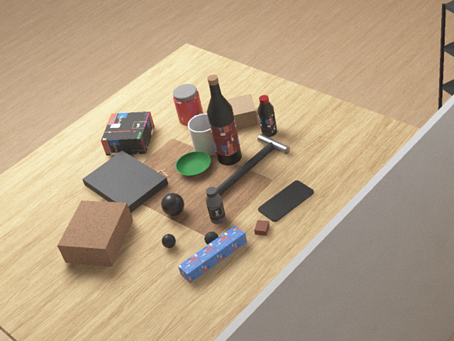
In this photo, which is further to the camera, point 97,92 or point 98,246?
point 97,92

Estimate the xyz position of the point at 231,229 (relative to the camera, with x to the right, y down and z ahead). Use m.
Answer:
(0.013, 0.159, 1.933)

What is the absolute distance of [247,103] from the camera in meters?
2.31

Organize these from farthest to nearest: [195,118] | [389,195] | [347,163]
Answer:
[195,118]
[347,163]
[389,195]

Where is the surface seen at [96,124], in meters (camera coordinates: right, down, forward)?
(-0.449, -0.158, 2.461)

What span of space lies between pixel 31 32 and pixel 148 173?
3.14 meters

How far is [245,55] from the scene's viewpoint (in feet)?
14.05

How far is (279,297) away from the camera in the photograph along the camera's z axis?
1.54 metres

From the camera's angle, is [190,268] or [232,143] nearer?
[190,268]

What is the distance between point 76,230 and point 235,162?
1.719ft

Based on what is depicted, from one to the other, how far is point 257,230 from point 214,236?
11.8 centimetres

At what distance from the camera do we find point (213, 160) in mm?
2216

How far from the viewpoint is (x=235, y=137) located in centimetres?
213.7

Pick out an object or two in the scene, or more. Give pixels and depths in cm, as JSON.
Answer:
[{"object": "block", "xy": [262, 227], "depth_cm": 194.4}, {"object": "box", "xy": [96, 233], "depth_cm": 195.8}]

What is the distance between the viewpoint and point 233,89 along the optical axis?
2.48 meters

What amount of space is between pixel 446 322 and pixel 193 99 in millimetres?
1200

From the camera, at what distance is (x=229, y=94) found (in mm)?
2463

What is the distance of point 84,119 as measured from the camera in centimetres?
249.5
